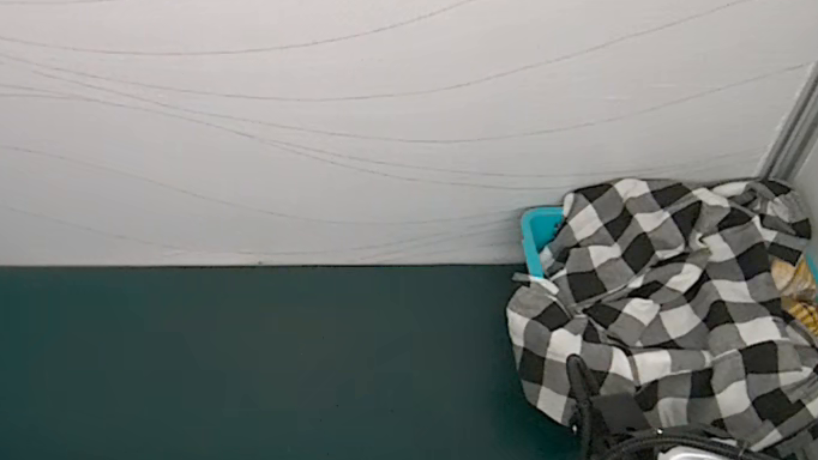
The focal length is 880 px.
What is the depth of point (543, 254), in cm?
115.7
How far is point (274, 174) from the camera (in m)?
1.169
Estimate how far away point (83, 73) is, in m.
1.051
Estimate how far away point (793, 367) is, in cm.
96.8
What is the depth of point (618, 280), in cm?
108.2
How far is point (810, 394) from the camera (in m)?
0.999
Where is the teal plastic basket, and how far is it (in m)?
(539, 228), 1.168 m
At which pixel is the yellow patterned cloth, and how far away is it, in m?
(789, 278), 1.081 m
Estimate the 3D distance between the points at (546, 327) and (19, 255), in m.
0.717
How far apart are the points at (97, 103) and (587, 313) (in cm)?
65.0
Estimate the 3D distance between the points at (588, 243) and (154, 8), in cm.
61.6
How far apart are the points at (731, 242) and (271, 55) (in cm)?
60.8
